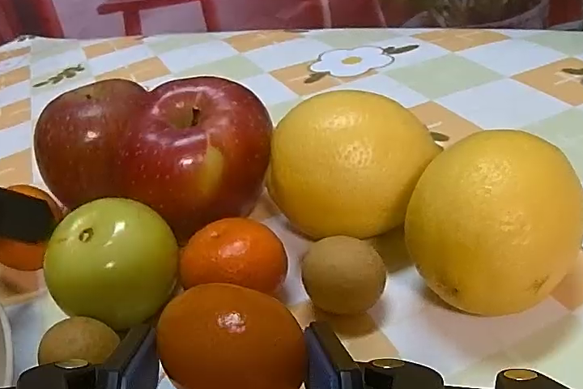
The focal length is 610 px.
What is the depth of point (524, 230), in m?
0.15
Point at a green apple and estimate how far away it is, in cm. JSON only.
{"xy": [112, 255], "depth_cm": 19.0}
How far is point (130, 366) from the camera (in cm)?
11.1
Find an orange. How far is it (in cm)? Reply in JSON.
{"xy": [233, 354], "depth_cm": 12.5}
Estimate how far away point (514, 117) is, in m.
0.28
